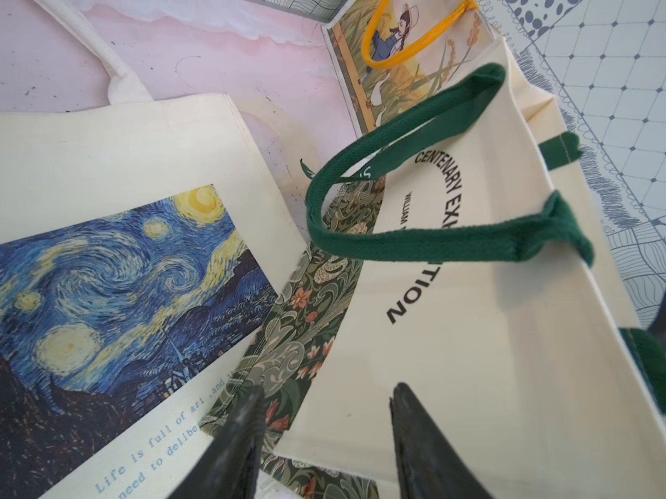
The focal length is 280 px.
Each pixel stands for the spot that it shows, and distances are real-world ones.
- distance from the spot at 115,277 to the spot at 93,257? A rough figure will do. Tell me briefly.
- Looks like 21 millimetres.
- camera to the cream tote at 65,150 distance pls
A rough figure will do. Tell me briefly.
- Estimated at 227 millimetres.
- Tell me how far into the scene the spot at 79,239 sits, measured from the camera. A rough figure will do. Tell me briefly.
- Somewhere near 210 millimetres.
